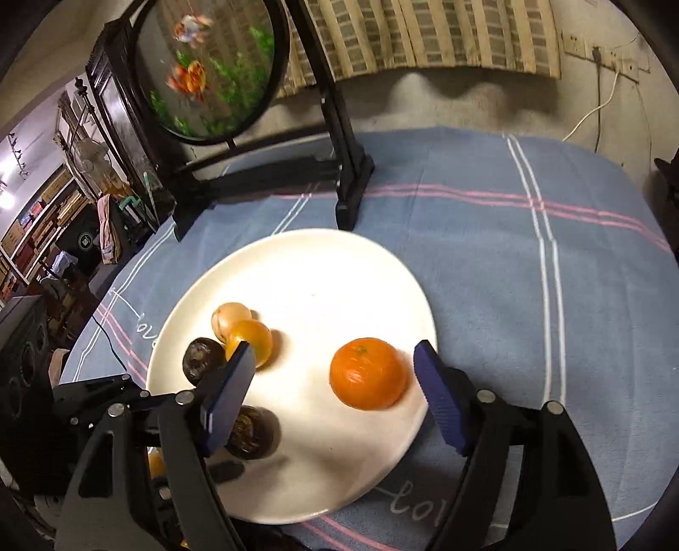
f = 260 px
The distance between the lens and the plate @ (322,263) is 9.6 inches.
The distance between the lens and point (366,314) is 8.0 inches.
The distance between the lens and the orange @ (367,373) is 5.4 inches.
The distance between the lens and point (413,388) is 5.5 inches.
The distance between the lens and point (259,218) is 14.4 inches.
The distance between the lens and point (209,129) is 12.3 inches.
